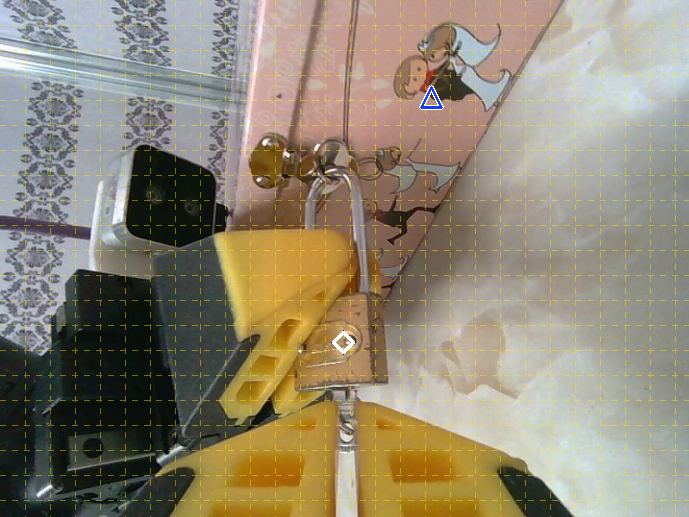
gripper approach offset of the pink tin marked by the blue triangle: 0.079 m
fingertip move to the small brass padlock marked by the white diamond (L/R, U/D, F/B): left 0.001 m, up 0.000 m and forward 0.029 m
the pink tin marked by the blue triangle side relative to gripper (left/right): right
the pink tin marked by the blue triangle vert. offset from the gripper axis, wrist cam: up 0.061 m
